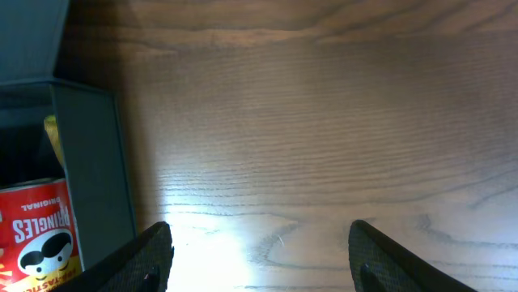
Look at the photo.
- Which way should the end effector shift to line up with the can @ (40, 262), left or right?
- From what I can see, left.
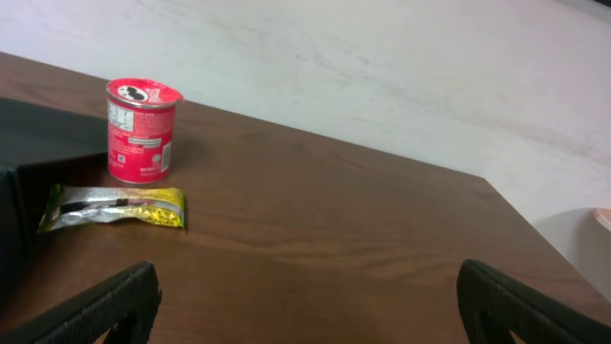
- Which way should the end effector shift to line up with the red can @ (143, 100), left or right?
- From what I can see, left.
